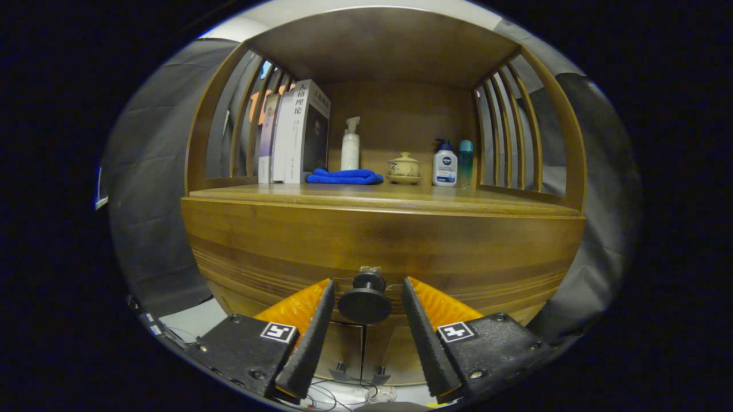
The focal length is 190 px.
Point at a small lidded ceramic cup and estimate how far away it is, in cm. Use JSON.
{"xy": [404, 166], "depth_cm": 39.2}
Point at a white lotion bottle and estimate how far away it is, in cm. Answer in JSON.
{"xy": [445, 165], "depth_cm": 42.0}
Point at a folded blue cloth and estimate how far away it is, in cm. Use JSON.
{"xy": [344, 177], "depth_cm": 34.4}
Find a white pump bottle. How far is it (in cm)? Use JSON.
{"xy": [351, 146], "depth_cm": 43.1}
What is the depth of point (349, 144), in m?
0.431
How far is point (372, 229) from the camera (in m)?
0.128
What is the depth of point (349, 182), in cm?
33.7
